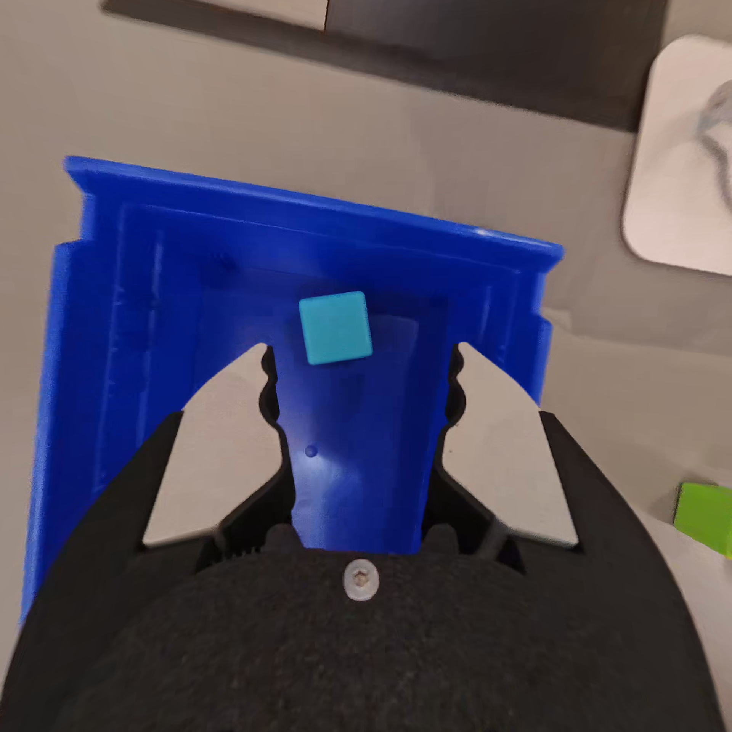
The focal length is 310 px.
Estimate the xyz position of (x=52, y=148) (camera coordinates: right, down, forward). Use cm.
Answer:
(-21.8, -15.1, 21.3)

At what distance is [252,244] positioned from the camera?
18.0 centimetres

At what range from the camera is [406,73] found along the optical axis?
0.743 ft

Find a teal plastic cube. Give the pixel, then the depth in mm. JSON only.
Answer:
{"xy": [335, 327], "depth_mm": 191}

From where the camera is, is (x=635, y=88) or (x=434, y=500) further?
(x=635, y=88)

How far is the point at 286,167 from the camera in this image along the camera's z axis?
0.23m

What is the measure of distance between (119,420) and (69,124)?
0.710ft

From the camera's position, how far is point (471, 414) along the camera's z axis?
0.09m

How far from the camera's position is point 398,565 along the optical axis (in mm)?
51

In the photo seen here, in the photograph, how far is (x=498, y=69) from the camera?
23.1 centimetres

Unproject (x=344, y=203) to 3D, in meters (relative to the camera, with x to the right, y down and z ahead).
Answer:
(-0.009, -0.069, 0.131)

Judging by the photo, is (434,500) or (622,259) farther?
(622,259)

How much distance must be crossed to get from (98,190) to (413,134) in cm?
20.4

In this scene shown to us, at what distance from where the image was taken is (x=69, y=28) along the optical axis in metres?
0.21

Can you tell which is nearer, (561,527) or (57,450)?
(561,527)

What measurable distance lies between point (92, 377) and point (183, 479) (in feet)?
0.39

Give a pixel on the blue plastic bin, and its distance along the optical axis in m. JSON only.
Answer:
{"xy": [130, 317], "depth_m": 0.160}

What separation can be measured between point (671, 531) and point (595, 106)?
357 mm

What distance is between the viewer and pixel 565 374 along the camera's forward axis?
250 mm
